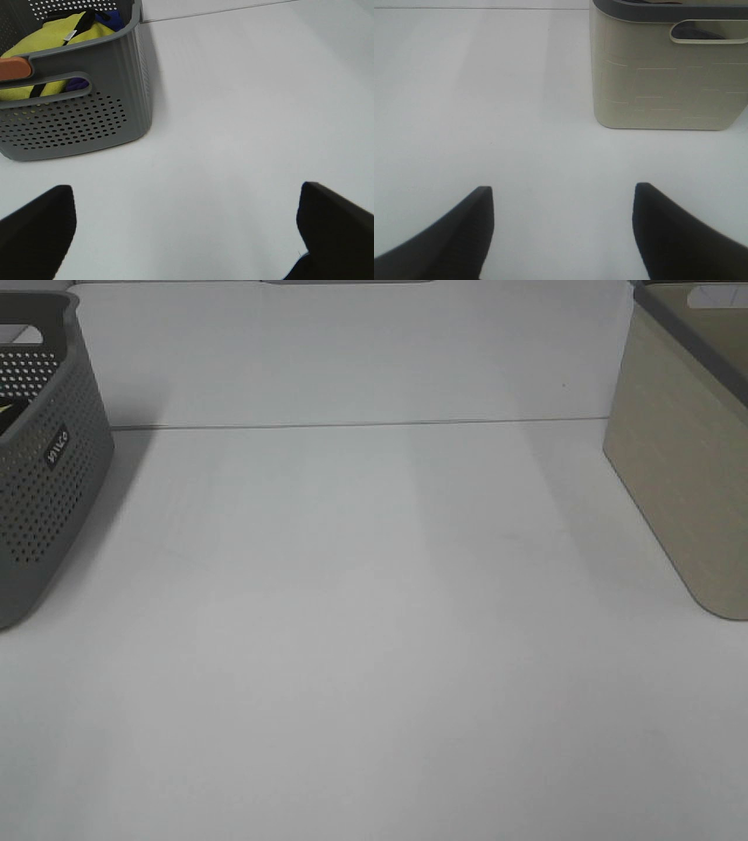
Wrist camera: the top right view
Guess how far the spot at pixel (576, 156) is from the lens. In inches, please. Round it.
16 in
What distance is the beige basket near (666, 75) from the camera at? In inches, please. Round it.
14 in
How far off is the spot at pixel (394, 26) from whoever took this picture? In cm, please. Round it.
64 cm
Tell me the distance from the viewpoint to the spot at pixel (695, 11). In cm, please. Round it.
28 cm
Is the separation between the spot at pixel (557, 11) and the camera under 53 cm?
no
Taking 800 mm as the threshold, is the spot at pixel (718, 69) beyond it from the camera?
no
